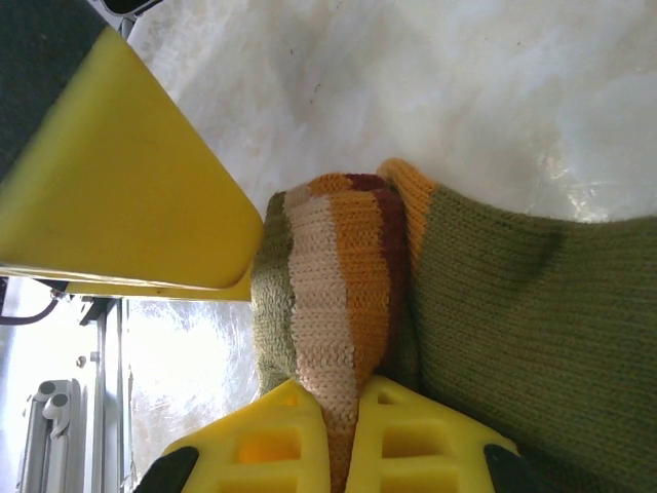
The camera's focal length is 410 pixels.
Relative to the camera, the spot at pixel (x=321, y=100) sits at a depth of 162 mm.
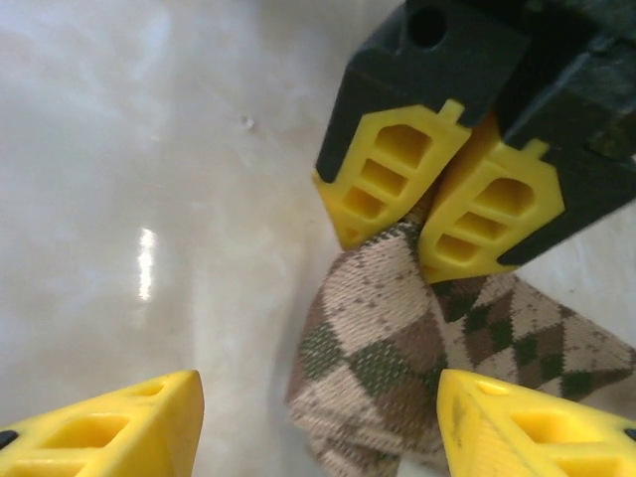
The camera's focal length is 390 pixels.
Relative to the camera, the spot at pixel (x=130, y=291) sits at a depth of 108 mm.
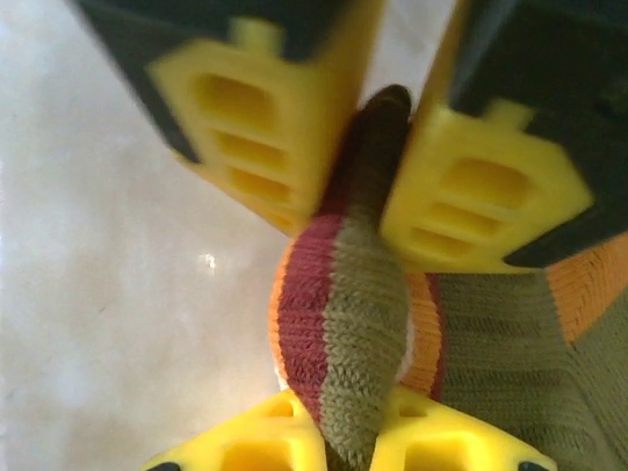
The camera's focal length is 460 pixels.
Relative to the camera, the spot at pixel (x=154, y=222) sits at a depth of 106 mm.
